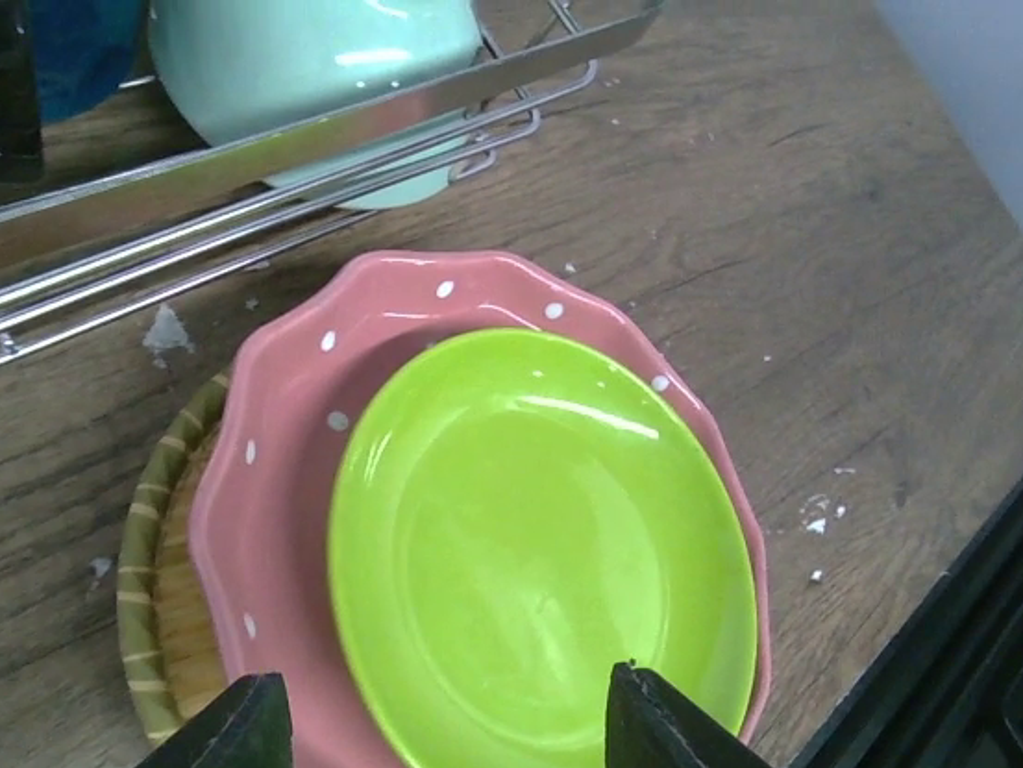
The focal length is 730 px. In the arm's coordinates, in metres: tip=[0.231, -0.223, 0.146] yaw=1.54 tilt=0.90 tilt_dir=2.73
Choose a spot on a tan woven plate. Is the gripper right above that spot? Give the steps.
Tan woven plate: at (167, 637)
Spot straight below the gripper: (251, 726)
Offset right in the picture ~ -0.028 m
Offset up in the picture ~ 0.022 m
Picture right, in the arm's axes = (cos(yaw), sin(yaw)) = (cos(1.54), sin(1.54)) = (0.031, 1.000)
Picture up, in the arm's axes = (-sin(yaw), cos(yaw)) = (-1.000, 0.031)
Move = offset right * picture right + offset up * picture up = -0.028 * (0.031, 1.000) + 0.022 * (-1.000, 0.031) = (-0.023, -0.027) m
Goal = tip + move = (0.231, -0.223) + (-0.023, -0.027) = (0.208, -0.250) m
Length of the move = sqrt((-0.023)**2 + (-0.027)**2) = 0.035 m
Lined up (within 0.02 m)? 0.035 >= 0.02, so no
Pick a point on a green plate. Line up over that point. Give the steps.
Green plate: at (537, 532)
Spot straight below the gripper: (251, 726)
Offset right in the picture ~ 0.075 m
Offset up in the picture ~ 0.056 m
Picture right, in the arm's axes = (cos(yaw), sin(yaw)) = (cos(1.54), sin(1.54)) = (0.031, 1.000)
Picture up, in the arm's axes = (-sin(yaw), cos(yaw)) = (-1.000, 0.031)
Move = offset right * picture right + offset up * picture up = 0.075 * (0.031, 1.000) + 0.056 * (-1.000, 0.031) = (-0.054, 0.077) m
Goal = tip + move = (0.231, -0.223) + (-0.054, 0.077) = (0.177, -0.146) m
Length of the move = sqrt((-0.054)**2 + 0.077**2) = 0.094 m
Lined up to begin with (within 0.02 m)? 0.094 >= 0.02, so no
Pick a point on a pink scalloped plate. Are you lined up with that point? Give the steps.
Pink scalloped plate: at (311, 369)
Spot straight below the gripper: (251, 726)
Offset right in the picture ~ 0.001 m
Offset up in the picture ~ 0.096 m
Picture right, in the arm's axes = (cos(yaw), sin(yaw)) = (cos(1.54), sin(1.54)) = (0.031, 1.000)
Picture up, in the arm's axes = (-sin(yaw), cos(yaw)) = (-1.000, 0.031)
Move = offset right * picture right + offset up * picture up = 0.001 * (0.031, 1.000) + 0.096 * (-1.000, 0.031) = (-0.096, 0.004) m
Goal = tip + move = (0.231, -0.223) + (-0.096, 0.004) = (0.135, -0.219) m
Length of the move = sqrt((-0.096)**2 + 0.004**2) = 0.096 m
Lined up (within 0.02 m)? 0.096 >= 0.02, so no
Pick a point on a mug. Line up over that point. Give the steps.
Mug: at (245, 69)
Spot straight below the gripper: (251, 726)
Offset right in the picture ~ -0.030 m
Offset up in the picture ~ 0.174 m
Picture right, in the arm's axes = (cos(yaw), sin(yaw)) = (cos(1.54), sin(1.54)) = (0.031, 1.000)
Picture up, in the arm's axes = (-sin(yaw), cos(yaw)) = (-1.000, 0.031)
Move = offset right * picture right + offset up * picture up = -0.030 * (0.031, 1.000) + 0.174 * (-1.000, 0.031) = (-0.175, -0.025) m
Goal = tip + move = (0.231, -0.223) + (-0.175, -0.025) = (0.056, -0.248) m
Length of the move = sqrt((-0.175)**2 + (-0.025)**2) = 0.177 m
Lined up to begin with (within 0.02 m)? 0.177 >= 0.02, so no
